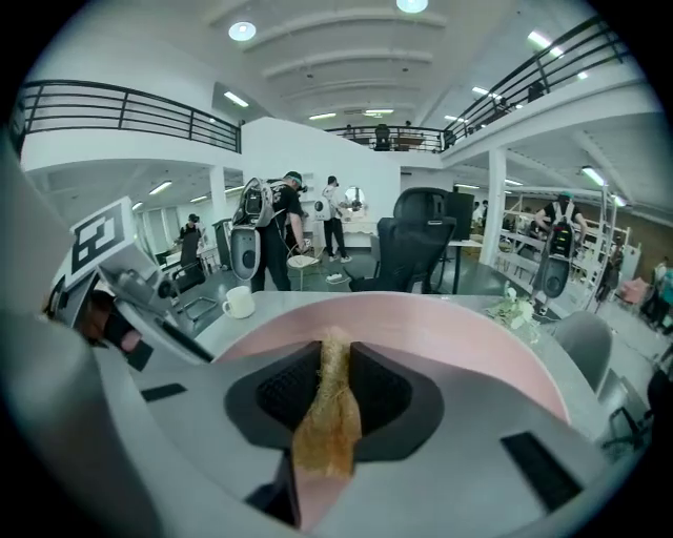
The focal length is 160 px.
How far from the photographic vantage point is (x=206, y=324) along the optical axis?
1442mm

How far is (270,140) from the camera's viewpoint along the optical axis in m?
2.84

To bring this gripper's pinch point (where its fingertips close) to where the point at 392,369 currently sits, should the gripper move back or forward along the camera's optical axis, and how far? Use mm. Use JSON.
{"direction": "back", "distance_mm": 41}

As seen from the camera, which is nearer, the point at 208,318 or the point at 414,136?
the point at 208,318

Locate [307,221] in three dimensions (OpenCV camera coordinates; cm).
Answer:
(-65.8, -94.9, 333.5)

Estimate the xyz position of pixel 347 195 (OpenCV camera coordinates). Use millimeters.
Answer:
(203, -1445, 3156)

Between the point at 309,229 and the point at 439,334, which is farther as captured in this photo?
the point at 309,229

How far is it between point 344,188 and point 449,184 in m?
3.79

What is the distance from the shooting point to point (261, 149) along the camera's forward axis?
2937 mm

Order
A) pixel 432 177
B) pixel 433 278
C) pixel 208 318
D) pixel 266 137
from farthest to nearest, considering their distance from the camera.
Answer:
pixel 432 177 > pixel 266 137 > pixel 433 278 > pixel 208 318

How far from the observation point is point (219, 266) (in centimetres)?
308.3

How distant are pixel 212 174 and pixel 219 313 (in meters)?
3.08

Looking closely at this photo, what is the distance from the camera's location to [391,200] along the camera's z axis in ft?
10.20

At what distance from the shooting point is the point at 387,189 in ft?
10.00

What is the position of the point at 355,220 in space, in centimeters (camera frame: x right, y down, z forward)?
(38.8, -95.8, 330.5)

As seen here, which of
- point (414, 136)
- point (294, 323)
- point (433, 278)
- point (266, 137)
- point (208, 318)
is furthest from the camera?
point (414, 136)

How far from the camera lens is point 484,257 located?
2.46 m

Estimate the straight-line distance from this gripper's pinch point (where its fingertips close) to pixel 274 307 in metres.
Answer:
0.54

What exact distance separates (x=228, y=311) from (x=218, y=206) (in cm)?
368.6

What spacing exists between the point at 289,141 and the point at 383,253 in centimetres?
355.3

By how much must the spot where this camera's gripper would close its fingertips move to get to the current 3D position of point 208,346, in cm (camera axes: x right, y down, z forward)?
(-39.3, 20.0, 27.0)

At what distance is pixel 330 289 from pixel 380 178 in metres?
2.52

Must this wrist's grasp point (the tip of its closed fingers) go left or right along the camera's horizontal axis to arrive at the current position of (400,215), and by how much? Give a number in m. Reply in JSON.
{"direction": "right", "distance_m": 0.304}

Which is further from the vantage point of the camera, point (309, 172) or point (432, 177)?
point (432, 177)

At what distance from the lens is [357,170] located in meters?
2.98

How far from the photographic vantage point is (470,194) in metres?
1.15

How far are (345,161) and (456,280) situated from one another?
294.9 centimetres
